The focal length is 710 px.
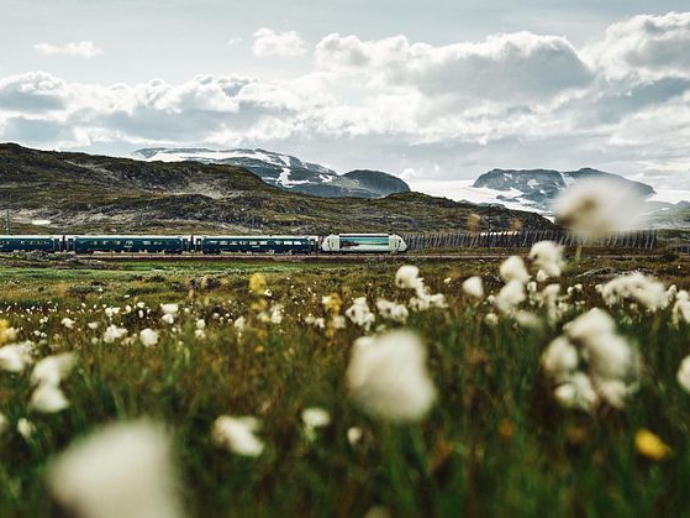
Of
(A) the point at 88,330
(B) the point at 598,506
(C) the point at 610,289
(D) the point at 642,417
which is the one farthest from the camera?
(A) the point at 88,330

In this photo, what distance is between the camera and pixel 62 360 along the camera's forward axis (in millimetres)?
3613

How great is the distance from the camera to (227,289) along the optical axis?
3156 cm

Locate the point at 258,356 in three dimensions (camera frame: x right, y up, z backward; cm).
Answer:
(-61, -69, -497)

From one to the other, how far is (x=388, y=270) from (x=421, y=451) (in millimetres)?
43249

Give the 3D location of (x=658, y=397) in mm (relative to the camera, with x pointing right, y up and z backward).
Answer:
(1411, -623, -3216)

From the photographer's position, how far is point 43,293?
30.6 m

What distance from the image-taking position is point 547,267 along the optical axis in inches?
179

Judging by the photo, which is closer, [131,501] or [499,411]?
[131,501]

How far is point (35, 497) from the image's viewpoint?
241cm

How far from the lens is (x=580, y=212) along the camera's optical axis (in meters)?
4.15

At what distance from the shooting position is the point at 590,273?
77.9 ft

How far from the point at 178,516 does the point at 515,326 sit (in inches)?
158

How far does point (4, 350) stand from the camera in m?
3.91

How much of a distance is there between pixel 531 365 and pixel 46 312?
18.2m

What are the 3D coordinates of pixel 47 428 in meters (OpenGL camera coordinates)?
(-1.39, -0.79, -3.26)

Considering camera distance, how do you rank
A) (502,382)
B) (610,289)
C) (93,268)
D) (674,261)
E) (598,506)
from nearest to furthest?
(598,506) → (502,382) → (610,289) → (674,261) → (93,268)

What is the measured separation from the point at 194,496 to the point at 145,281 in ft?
129

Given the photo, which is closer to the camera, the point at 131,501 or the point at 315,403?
the point at 131,501

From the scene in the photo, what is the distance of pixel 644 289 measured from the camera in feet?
15.0

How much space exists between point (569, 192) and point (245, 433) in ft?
9.14

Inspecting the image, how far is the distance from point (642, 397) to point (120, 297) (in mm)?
28065
